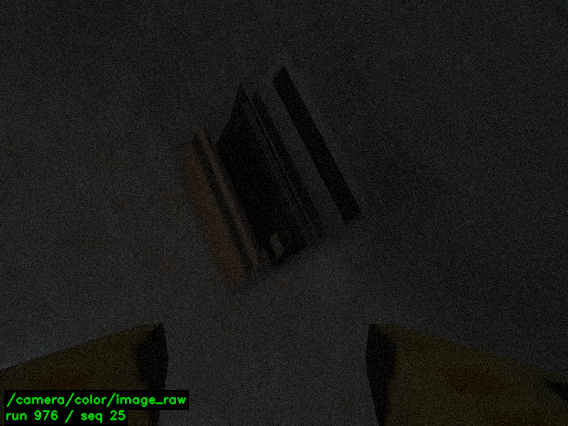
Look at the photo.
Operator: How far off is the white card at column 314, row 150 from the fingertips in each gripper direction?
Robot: 23 mm right, 17 mm up, 103 mm forward
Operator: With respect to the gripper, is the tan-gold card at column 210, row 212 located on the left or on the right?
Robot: Left
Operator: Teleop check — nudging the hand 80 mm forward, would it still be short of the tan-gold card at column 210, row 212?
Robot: Yes
